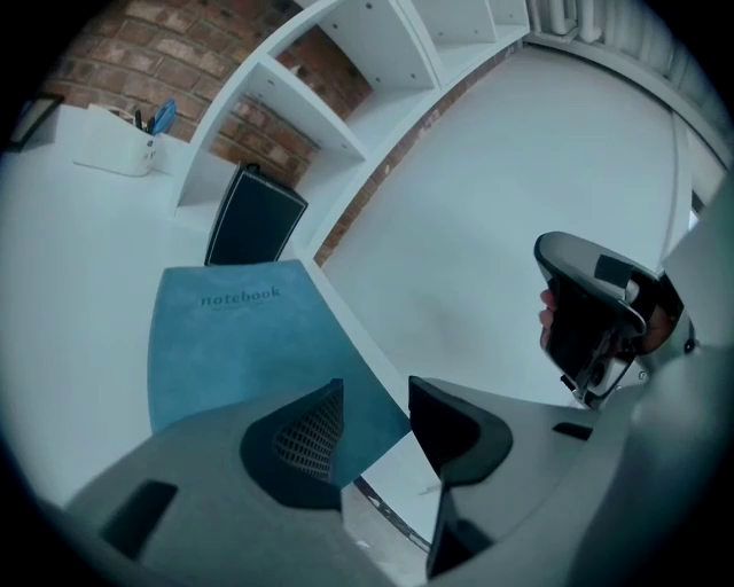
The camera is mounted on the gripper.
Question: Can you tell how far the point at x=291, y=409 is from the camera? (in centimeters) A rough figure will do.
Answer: 6 cm

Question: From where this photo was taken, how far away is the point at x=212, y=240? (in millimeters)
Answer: 144 mm

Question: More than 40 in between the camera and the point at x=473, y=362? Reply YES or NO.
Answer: NO

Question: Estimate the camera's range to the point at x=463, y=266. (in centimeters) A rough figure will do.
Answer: 50 cm

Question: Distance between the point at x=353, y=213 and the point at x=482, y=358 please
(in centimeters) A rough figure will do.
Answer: 73 cm

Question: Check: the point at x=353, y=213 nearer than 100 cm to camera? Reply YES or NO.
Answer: YES

